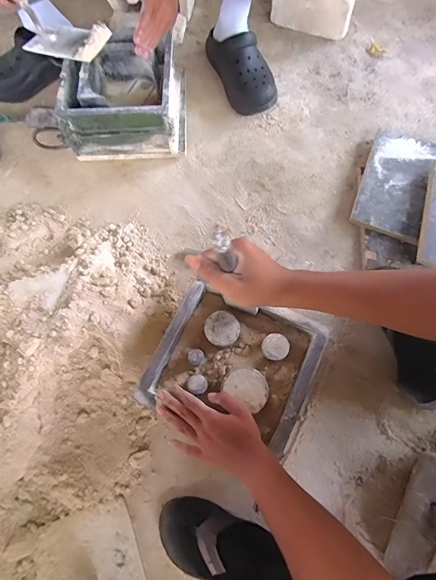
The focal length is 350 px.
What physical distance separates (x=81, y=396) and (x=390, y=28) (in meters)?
1.141

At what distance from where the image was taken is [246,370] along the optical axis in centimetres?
55.8

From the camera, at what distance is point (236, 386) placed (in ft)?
1.797

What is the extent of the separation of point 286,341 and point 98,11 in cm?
101.8

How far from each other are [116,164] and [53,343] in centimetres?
41.5

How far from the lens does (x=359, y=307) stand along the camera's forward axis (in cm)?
38.5

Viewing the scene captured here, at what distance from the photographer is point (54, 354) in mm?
611

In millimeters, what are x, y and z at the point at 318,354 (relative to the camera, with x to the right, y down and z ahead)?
(161, 104, 558)

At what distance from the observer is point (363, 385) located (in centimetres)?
65.3

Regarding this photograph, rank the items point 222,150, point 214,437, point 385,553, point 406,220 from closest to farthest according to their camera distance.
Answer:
point 214,437
point 385,553
point 406,220
point 222,150

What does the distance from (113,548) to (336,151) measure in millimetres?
896

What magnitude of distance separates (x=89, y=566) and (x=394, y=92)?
116.4cm

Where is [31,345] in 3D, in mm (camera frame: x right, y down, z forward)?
(-318, 94, 594)

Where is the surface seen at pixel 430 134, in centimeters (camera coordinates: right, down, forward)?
(50.2, -36.7, 82.5)

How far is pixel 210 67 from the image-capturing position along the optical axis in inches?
32.73

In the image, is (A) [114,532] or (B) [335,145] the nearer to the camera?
(A) [114,532]

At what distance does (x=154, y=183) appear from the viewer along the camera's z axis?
0.777m

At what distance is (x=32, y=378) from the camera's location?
23.15 inches

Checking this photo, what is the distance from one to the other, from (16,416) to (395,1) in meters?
1.320

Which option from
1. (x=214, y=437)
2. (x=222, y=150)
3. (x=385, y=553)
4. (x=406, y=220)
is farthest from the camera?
(x=222, y=150)

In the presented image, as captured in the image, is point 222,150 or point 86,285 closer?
point 86,285

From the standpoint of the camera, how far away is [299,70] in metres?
0.851
